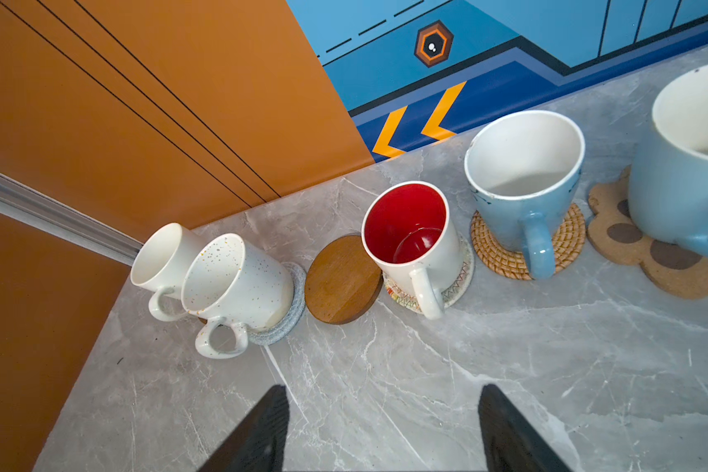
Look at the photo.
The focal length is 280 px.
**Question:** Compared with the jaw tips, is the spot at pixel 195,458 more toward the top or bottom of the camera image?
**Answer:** Bottom

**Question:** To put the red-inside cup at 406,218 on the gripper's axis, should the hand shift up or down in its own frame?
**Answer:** Down

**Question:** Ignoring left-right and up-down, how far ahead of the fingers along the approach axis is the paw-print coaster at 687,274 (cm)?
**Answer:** 12.1 centimeters

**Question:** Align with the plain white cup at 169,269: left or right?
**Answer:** Left

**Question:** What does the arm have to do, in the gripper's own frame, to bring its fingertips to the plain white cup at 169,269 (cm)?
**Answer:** Left by 25.5 centimeters / down by 9.1 centimeters / forward by 22.2 centimeters

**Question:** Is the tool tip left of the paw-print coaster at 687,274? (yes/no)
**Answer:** Yes

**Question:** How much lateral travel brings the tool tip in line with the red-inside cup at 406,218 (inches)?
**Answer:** Right by 0.9 inches

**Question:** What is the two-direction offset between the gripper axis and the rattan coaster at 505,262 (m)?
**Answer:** Right by 0.123 meters / down by 0.058 meters

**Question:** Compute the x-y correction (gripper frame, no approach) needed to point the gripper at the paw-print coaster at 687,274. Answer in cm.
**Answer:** Right by 24.0 centimeters / down by 3.4 centimeters

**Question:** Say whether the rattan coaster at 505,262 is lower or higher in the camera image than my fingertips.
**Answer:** Higher

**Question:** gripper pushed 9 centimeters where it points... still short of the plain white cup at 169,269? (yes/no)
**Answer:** Yes

